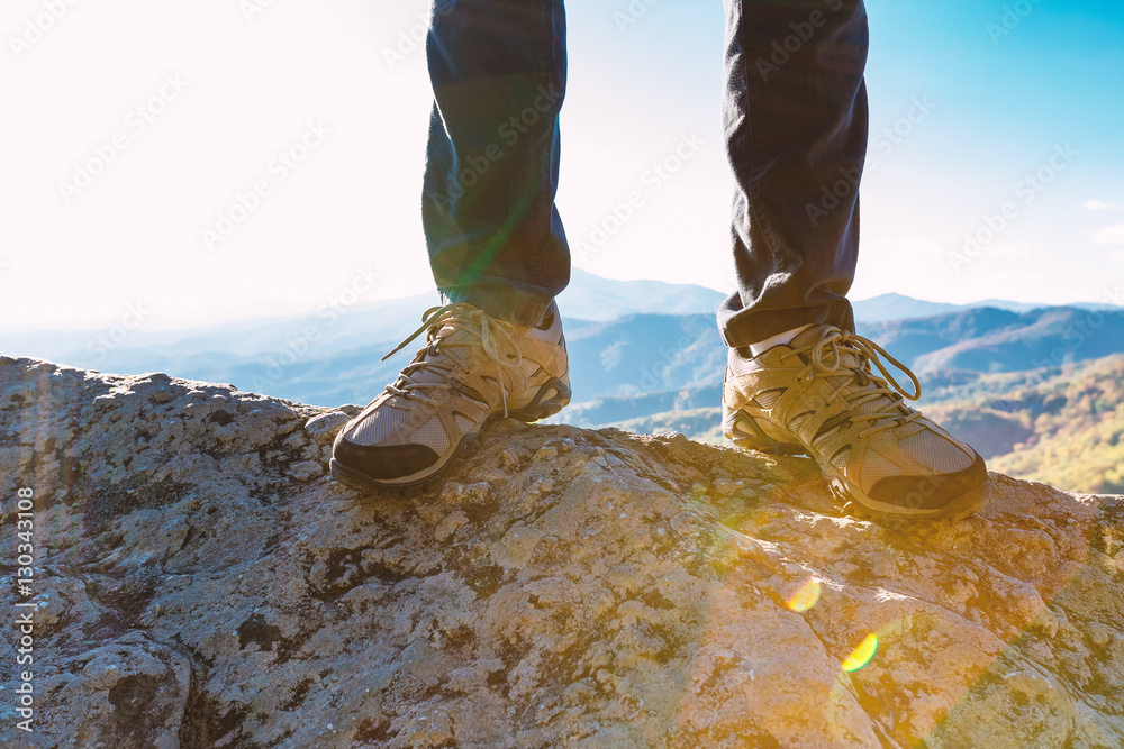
[request] Give me the depth of the shoe toe cap seen at (930, 487).
[reply] About 513 mm.
[request] Tell me how far into the scene the spot at (752, 137) sits, measured from the camera.
[reply] About 599 mm.
[request] Can you estimate how far the shoe toe cap seen at (930, 487) is from the shoe tongue seen at (845, 370)?
[reply] About 127 mm.
[request] Looking at this photo, what's the depth of the shoe sole seen at (836, 482)?
[reply] About 571 mm.
[request] Calculate the distance from the shoe sole seen at (836, 482) to the hiking shoe seen at (851, 426).
[reply] About 49 mm.
[request] How far is the hiking shoe seen at (851, 426) from where the picture was taken?
[reply] About 573 mm.
[request] For this photo, is the spot at (1116, 613) or the spot at (221, 501) closer to the camera?
[reply] The spot at (1116, 613).
[request] Can you tell if the shoe tongue seen at (845, 370) is more than 1000 mm away from the camera? (yes/no)
[reply] No.
